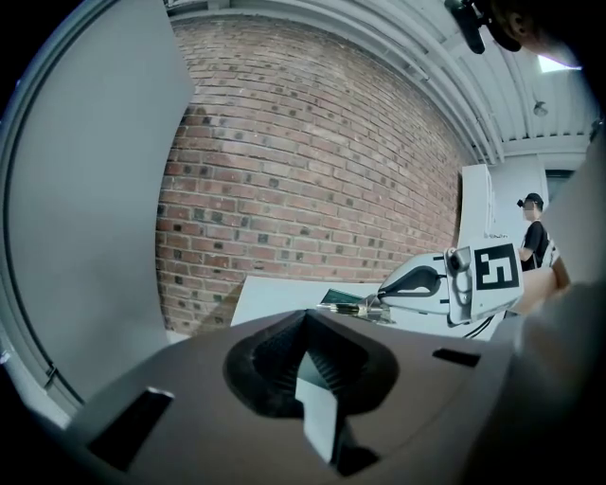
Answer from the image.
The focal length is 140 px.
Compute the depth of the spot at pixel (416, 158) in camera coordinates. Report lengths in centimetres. 76.6 centimetres
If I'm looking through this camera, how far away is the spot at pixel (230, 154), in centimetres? 48.9 centimetres
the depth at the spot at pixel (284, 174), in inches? 22.2 inches
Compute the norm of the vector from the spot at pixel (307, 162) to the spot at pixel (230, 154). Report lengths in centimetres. 32.4 centimetres
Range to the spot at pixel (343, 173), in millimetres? 635 millimetres
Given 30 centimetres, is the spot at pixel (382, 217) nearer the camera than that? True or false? False
